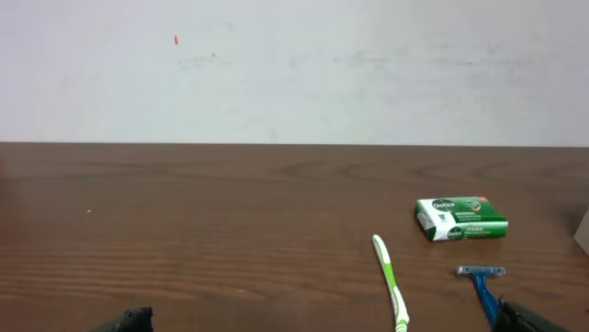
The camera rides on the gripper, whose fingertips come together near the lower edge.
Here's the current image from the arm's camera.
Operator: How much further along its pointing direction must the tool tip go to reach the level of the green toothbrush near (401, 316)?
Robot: 14.9 cm
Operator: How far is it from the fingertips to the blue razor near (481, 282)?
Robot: 28.6 cm
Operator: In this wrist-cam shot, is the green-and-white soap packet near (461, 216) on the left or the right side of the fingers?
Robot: right
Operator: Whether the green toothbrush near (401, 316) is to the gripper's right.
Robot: yes
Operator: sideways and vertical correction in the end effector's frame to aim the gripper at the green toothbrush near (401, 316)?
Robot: right by 7.1 cm, then down by 14.5 cm
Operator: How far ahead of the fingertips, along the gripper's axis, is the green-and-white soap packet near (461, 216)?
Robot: 26.8 cm
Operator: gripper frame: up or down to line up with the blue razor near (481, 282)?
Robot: down
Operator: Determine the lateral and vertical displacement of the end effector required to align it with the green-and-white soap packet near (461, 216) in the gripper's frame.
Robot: right by 15.9 cm, then down by 11.7 cm
